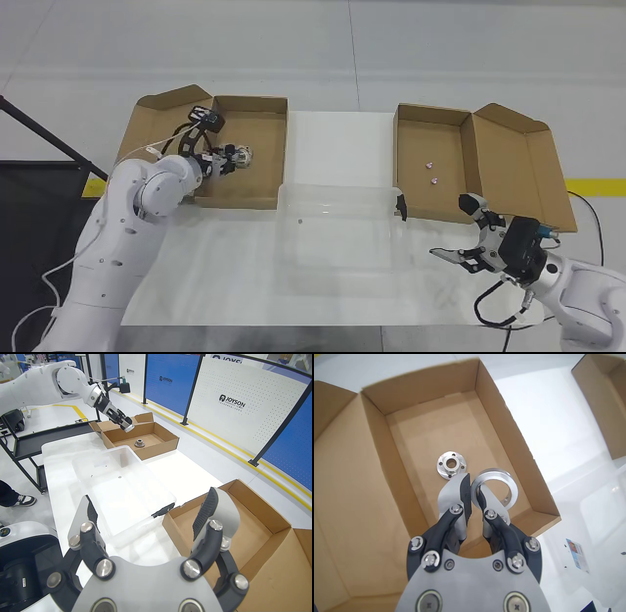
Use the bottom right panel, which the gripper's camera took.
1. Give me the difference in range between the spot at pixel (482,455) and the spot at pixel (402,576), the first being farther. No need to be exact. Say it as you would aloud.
eight centimetres
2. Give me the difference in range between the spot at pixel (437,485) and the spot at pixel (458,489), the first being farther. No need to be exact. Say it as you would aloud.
thirteen centimetres
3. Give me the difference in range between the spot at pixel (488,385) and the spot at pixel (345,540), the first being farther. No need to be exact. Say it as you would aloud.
five centimetres
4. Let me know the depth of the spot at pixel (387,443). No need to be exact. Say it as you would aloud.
nineteen centimetres
